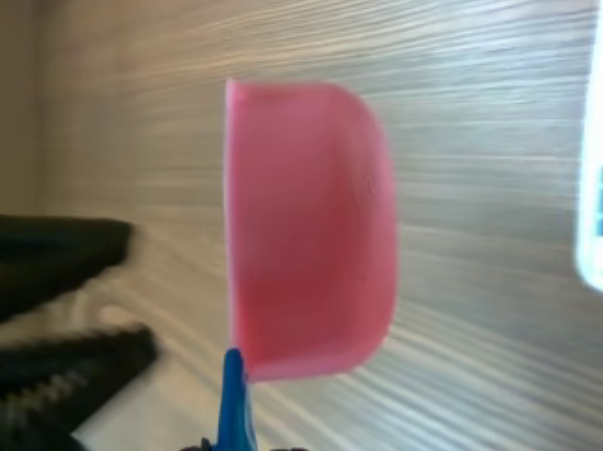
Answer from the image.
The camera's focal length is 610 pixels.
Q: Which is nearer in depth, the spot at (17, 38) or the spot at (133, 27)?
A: the spot at (133, 27)
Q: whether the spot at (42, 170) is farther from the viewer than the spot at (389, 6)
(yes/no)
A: yes
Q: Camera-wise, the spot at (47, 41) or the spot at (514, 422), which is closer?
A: the spot at (514, 422)
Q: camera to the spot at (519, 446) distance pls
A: 26.3 cm
